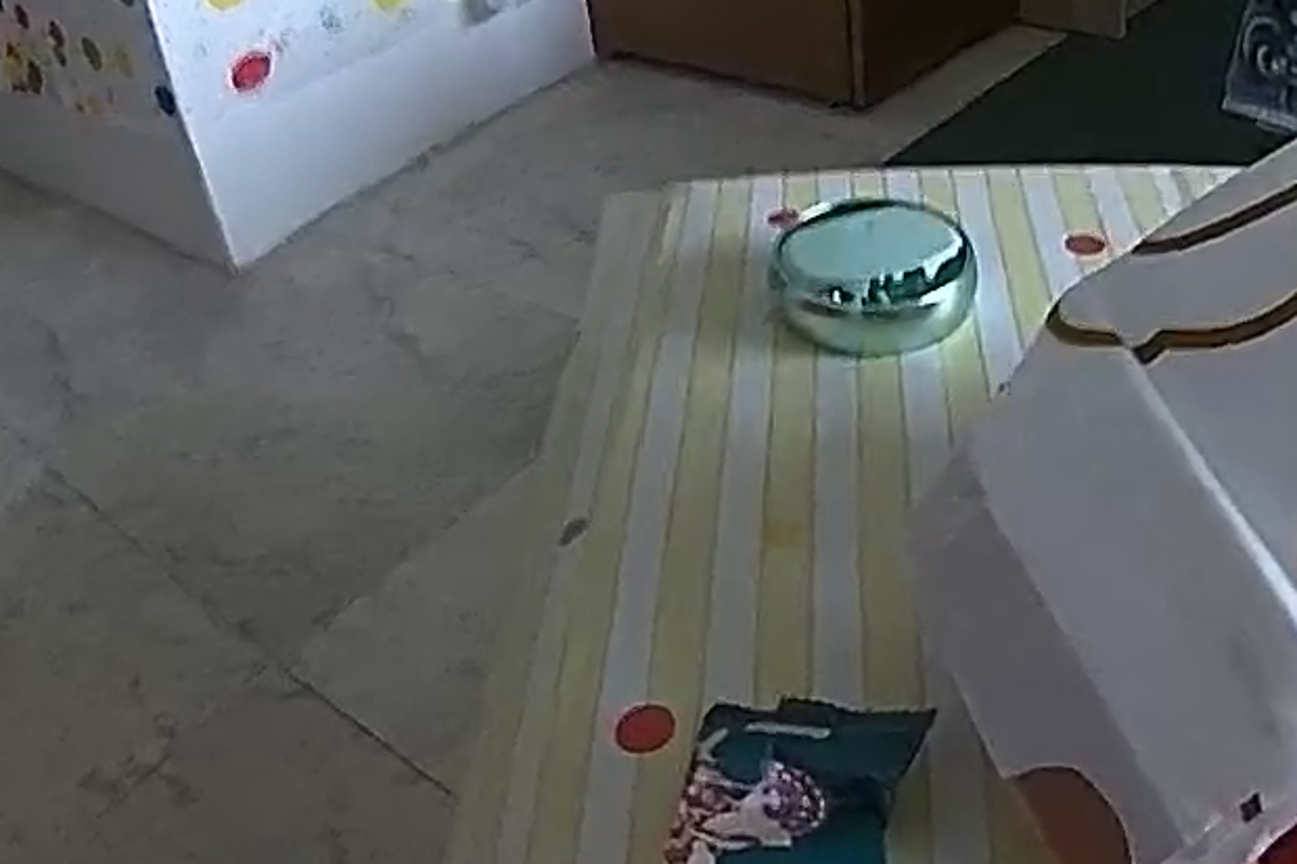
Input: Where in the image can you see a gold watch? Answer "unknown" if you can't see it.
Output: unknown
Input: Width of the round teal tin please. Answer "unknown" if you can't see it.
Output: The round teal tin: about 6.9 cm.
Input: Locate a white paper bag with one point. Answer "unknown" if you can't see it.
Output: (1222, 540)
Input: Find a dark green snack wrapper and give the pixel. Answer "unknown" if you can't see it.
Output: (783, 854)
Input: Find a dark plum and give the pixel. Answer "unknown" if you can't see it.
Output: unknown
